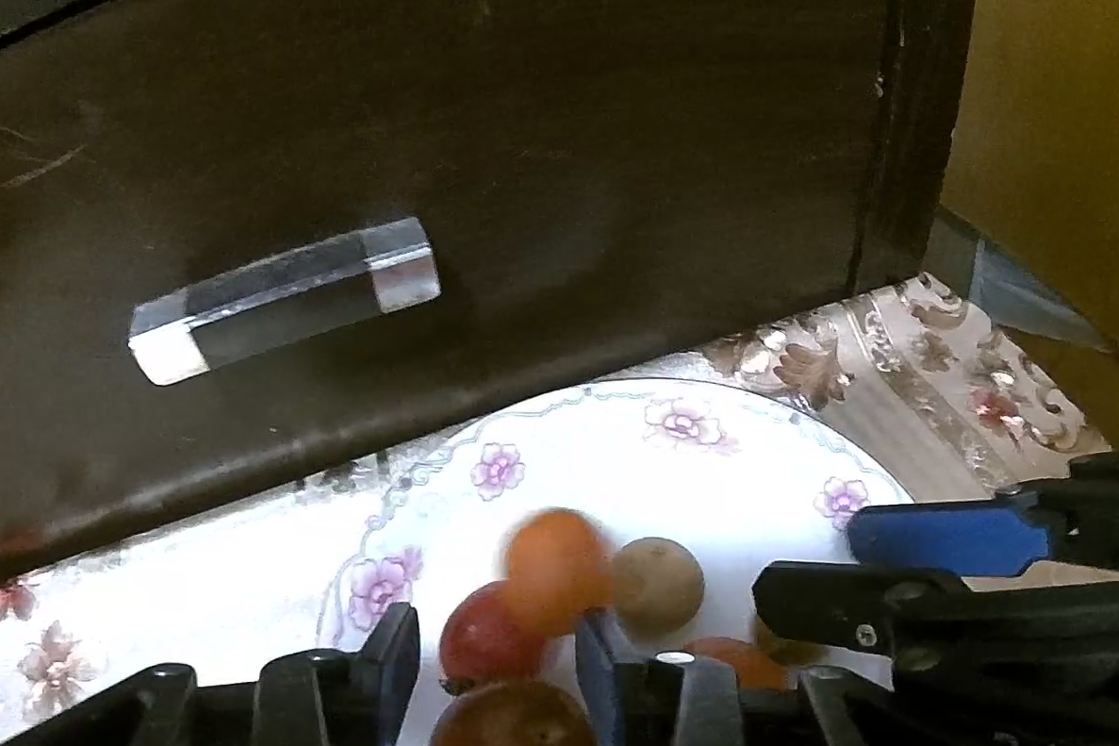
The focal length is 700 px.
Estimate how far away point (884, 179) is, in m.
0.23
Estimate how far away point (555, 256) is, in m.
0.22
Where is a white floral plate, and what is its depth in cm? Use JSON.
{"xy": [682, 465], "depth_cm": 22.4}
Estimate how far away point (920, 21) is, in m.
0.18
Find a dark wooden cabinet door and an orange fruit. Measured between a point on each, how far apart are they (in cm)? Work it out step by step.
Dark wooden cabinet door: at (400, 179), depth ~ 18.6 cm
Orange fruit: at (555, 570), depth ~ 18.8 cm
Offset across the image ~ 11.7 cm
Depth offset = 18.8 - 18.6 = 0.2 cm
Distance = sqrt(offset across the image**2 + depth offset**2) = sqrt(11.7**2 + 0.2**2) = 11.7 cm
